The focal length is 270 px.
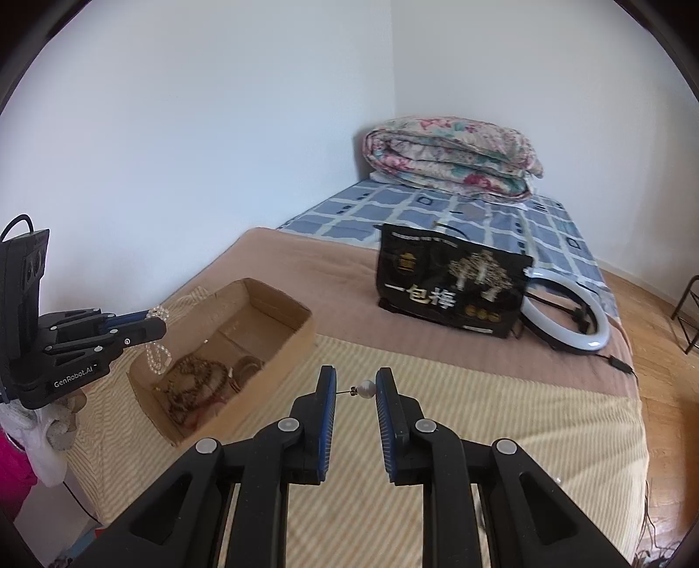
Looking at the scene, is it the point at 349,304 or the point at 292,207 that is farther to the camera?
the point at 292,207

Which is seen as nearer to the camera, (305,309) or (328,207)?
(305,309)

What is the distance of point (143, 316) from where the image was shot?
0.577 ft

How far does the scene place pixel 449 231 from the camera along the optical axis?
0.713 m

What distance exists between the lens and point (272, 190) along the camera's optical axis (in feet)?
2.371

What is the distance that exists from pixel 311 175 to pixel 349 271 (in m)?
0.507

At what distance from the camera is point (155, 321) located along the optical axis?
175 millimetres

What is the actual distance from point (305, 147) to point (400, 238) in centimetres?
61.2

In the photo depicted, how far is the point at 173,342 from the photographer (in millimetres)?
348

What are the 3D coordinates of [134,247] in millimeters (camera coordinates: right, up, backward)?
(-442, 114, -409)

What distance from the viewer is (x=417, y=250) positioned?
1.256 ft

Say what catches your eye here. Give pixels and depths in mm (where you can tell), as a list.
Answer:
- pearl bracelet (157,353)
- black printed bag (451,283): 383 mm
- white ring light (569,319)
- pearl stud earring (366,389): 118 mm
- folded floral quilt (451,152): 886 mm
- box (288,349): 329 mm

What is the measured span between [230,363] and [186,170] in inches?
17.09

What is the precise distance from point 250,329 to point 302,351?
0.109 m

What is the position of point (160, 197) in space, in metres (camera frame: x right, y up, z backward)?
(-0.400, 0.222, -0.427)

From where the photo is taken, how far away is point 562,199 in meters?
1.073

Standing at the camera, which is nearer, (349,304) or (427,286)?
(427,286)

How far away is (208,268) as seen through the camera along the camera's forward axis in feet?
1.898
